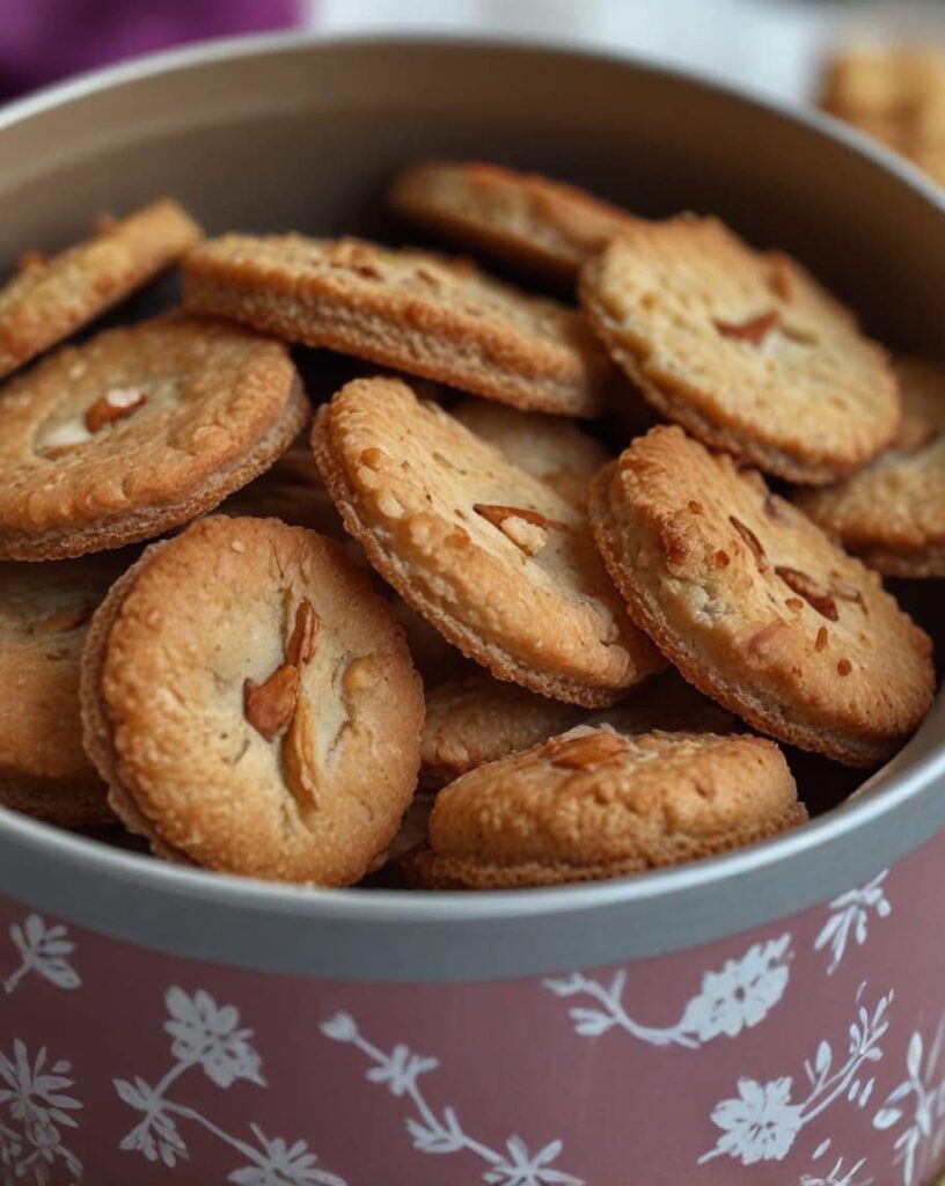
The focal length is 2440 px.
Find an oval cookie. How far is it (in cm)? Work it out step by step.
Location: (404, 316)
Edge pixels: (188, 256), (614, 378)
Span in the image = sqrt((614 - 188)^2 + (378 - 256)^2) = 443 px
True span: about 6.5 cm
Distance from the camera = focal length * true span / span in the image = 2440 * 6.5 / 443 = 35.8 cm
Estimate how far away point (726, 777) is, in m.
0.305
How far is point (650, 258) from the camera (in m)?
0.384
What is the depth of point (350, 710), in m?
0.324
